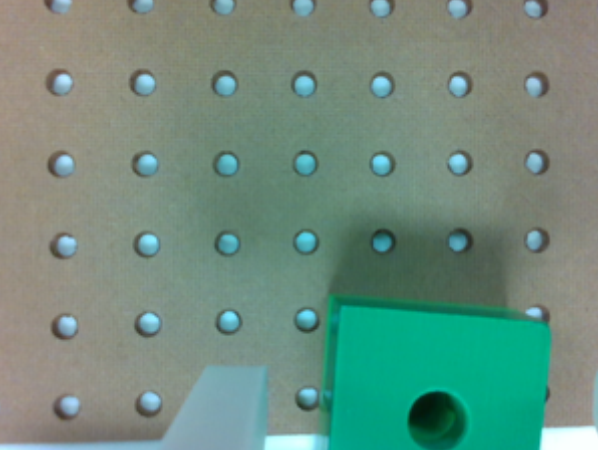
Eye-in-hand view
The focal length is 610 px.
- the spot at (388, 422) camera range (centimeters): 16
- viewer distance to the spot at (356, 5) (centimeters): 19
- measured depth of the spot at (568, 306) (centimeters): 20
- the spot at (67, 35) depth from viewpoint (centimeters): 19
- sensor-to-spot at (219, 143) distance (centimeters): 19
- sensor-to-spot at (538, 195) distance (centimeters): 20
